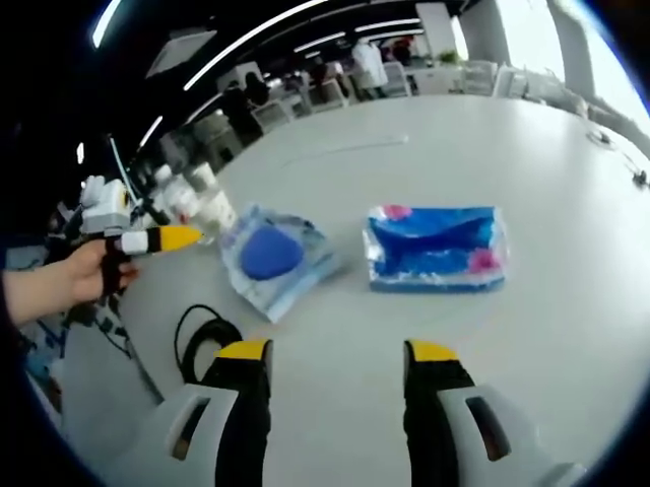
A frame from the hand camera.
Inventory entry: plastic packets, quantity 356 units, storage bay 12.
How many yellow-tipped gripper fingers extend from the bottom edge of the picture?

Two fingers.

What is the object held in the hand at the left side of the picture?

It is a black and white device with a yellow tip.

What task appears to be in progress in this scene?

A gripper with two fingers appears to be positioned to handle the items lying on the white table.

Distance of the crumpled blue-pink packet at (437, 249) relative to the surface at (324, 149)?

Approx. 41.9 centimeters

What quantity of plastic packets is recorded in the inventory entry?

The recorded quantity is 356 units.

